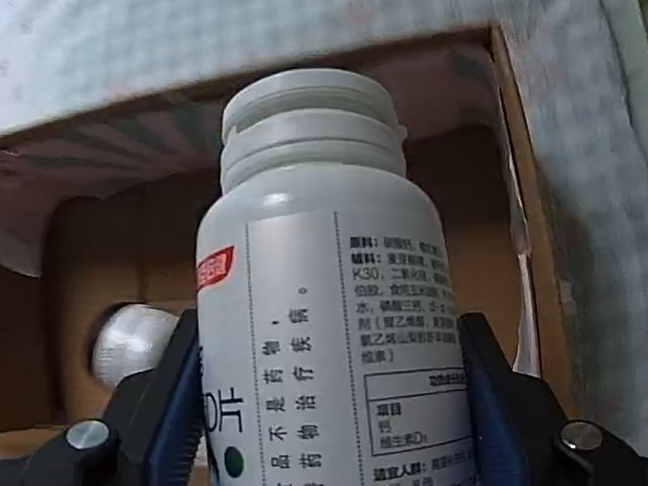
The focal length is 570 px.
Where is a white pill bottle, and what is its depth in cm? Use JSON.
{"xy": [329, 364], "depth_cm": 8.0}
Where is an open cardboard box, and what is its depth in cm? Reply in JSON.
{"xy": [520, 144], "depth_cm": 18.4}
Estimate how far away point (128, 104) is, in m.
0.241
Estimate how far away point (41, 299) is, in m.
0.330
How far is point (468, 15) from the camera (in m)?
0.301
